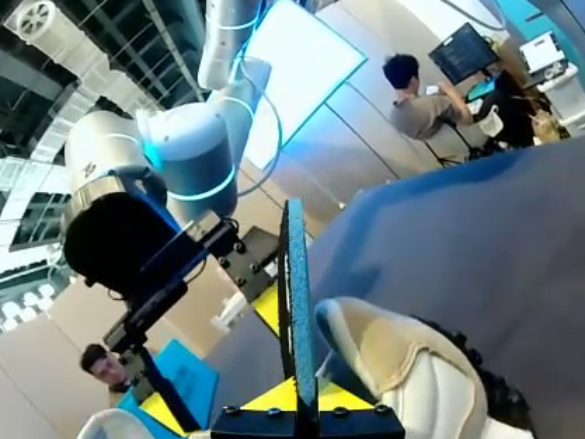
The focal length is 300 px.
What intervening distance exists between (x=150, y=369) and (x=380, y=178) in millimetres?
2164

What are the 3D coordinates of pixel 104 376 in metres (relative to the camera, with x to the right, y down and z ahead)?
(-1.064, 0.811, 1.227)

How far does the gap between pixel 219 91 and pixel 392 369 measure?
2.096 feet

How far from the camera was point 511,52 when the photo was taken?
162.5cm

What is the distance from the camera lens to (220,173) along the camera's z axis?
1.206ft

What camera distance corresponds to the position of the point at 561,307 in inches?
4.80

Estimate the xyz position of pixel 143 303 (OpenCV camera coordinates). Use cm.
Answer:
(-11.0, 5.8, 19.2)

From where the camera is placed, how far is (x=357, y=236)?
0.622 metres

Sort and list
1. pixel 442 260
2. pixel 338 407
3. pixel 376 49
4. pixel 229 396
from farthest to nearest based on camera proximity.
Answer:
pixel 376 49 > pixel 229 396 > pixel 442 260 > pixel 338 407

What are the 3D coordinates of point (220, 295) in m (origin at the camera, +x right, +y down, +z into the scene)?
(-0.609, 0.624, 2.393)

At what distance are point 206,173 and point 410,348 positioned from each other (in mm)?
316

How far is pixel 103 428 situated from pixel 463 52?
2576 millimetres

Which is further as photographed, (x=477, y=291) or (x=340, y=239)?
(x=340, y=239)

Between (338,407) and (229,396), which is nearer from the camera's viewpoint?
(338,407)

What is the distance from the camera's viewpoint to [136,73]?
188.15 inches

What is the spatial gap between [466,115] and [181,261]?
1.924 meters

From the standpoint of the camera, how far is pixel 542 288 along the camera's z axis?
5.83 inches

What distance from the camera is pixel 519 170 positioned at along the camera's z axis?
27.8cm

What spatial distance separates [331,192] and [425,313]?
77.31 inches

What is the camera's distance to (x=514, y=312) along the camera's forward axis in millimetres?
157

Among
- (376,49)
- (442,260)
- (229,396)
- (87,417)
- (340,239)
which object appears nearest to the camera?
(442,260)

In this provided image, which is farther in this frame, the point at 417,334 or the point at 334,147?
the point at 334,147

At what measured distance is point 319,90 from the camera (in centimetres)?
164.5
